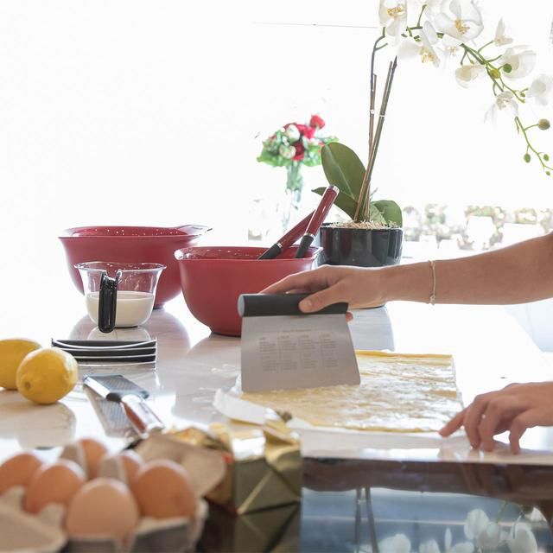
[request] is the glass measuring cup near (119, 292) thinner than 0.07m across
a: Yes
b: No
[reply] b
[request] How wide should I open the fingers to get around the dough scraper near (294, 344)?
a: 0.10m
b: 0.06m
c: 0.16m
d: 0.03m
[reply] c
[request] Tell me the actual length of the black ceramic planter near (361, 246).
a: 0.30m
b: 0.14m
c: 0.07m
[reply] b
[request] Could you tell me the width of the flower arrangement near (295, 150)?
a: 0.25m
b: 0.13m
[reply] a
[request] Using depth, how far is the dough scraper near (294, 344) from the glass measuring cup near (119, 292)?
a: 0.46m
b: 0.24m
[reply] a
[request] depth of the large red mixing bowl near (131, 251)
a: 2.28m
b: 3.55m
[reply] a
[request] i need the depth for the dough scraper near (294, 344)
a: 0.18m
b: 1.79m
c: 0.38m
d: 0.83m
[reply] b
